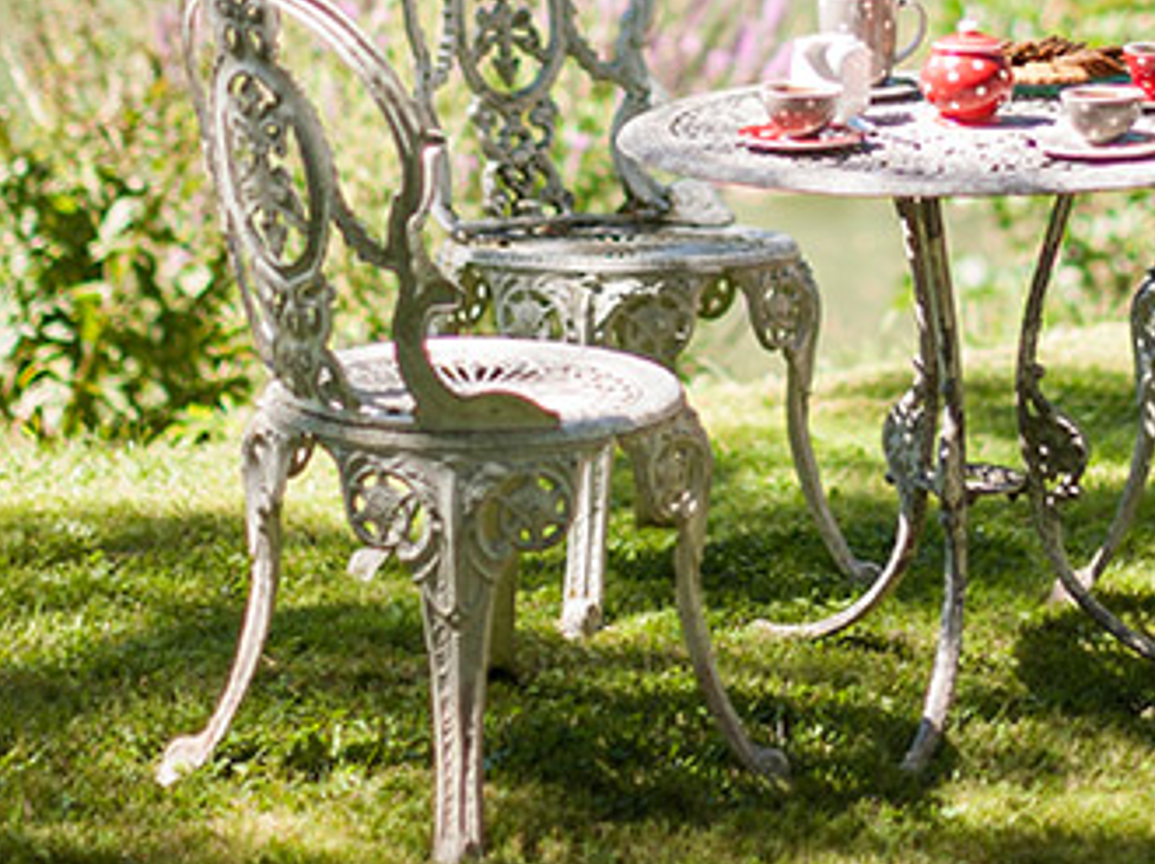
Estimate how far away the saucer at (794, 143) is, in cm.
362.2
